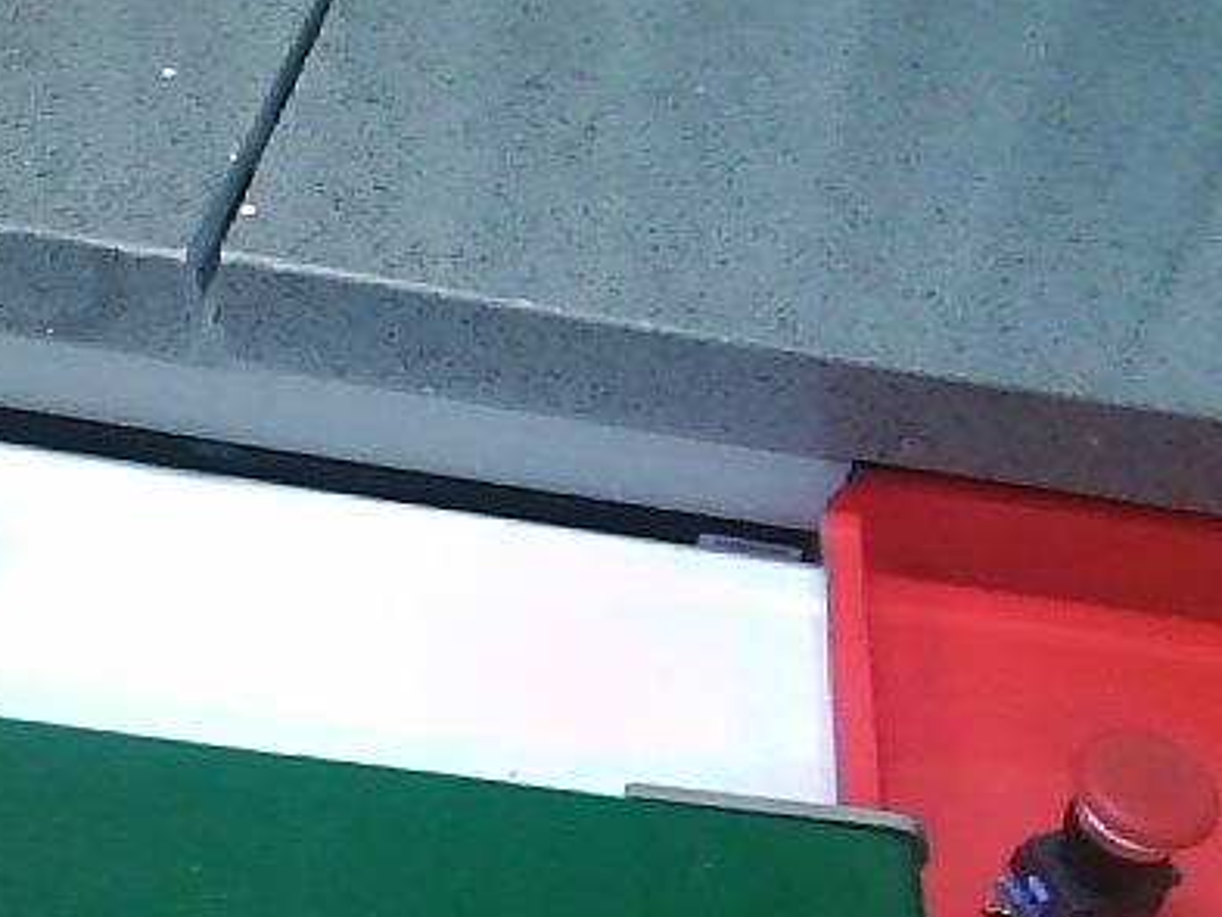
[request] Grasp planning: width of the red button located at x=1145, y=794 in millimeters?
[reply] 35 mm
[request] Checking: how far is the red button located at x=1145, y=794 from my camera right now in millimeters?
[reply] 398 mm
